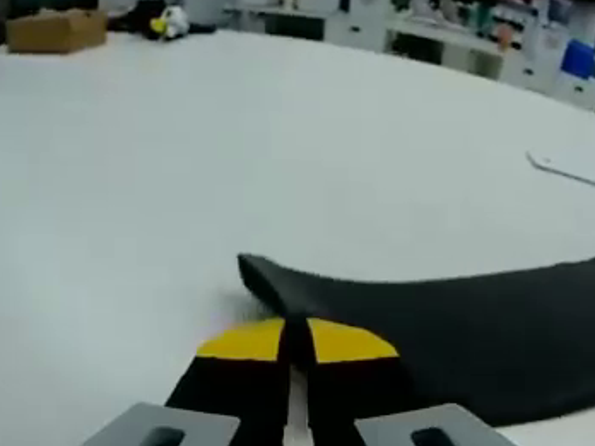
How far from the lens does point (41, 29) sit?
0.629 meters

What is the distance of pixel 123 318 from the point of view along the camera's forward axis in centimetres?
18.4

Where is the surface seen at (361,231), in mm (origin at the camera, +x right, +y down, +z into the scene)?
(47, 7, 264)

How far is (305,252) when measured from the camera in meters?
0.241

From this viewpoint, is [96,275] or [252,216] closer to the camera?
[96,275]

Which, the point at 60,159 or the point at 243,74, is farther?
the point at 243,74

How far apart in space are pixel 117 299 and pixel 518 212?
1.123 ft

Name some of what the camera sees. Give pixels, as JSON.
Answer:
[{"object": "dark grey sleeve", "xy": [484, 313]}]

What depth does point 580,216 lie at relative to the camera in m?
0.309

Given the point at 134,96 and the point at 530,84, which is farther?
the point at 530,84

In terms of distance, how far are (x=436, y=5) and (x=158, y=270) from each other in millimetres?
5842

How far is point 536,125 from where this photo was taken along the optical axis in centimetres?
54.9

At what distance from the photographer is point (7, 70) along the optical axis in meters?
0.564

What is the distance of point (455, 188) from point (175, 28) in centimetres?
81.0

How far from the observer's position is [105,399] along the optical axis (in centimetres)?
14.6

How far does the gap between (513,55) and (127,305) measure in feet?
8.049

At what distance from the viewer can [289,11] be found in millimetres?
2117

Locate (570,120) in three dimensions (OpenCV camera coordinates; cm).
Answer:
(63.6, -21.0, 64.1)
